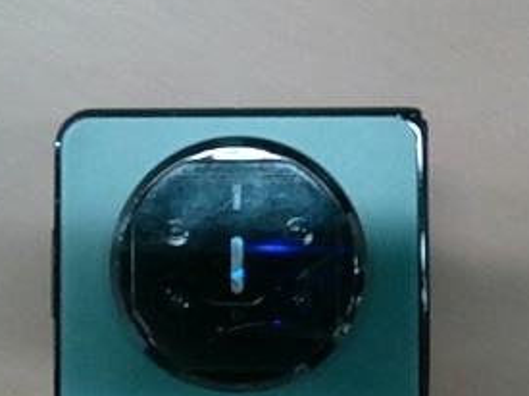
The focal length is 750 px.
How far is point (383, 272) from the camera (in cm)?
13.2
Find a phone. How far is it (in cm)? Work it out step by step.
Location: (239, 250)
Edges: (56, 377), (426, 377)
Size in pixels = 426 - 56 = 370 px
Actual size: about 6.6 cm
Distance = focal length * actual size / size in pixels = 750 * 6.6 / 370 = 13.4 cm
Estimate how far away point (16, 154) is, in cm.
19.3
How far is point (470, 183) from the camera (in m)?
0.202
